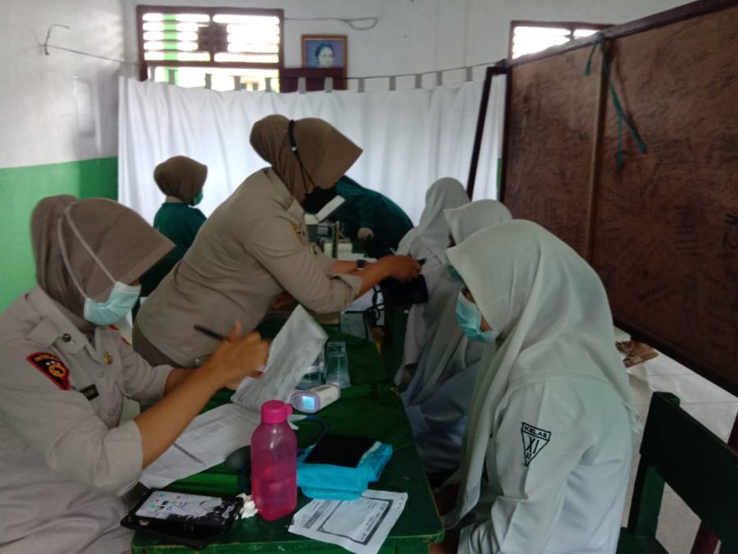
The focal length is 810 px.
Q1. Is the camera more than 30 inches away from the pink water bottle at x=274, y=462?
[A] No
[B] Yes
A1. [B]

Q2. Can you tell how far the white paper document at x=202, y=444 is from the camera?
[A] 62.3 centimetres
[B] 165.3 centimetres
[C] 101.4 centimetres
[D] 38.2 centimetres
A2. [B]

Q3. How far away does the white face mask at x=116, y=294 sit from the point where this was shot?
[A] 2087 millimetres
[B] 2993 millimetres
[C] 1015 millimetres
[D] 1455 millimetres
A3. [D]

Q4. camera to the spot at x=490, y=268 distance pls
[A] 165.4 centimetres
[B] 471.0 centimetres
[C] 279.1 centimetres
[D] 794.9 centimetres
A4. [A]

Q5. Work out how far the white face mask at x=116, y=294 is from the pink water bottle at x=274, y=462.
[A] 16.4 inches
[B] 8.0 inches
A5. [A]

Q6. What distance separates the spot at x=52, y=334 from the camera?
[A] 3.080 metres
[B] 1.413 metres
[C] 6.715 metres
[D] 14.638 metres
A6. [B]

